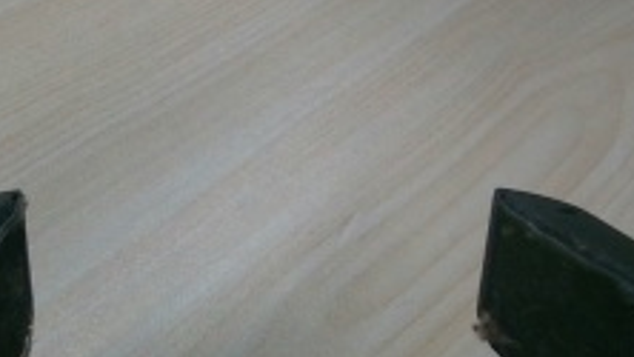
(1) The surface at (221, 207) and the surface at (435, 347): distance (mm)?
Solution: Approximately 58 mm
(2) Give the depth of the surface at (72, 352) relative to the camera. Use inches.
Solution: Approximately 4.8 in
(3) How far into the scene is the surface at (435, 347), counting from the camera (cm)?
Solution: Approximately 14.4 cm
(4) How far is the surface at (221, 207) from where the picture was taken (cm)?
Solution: Approximately 14.9 cm
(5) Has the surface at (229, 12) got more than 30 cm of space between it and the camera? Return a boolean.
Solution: False
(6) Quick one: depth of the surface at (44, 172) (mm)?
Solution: Approximately 141 mm
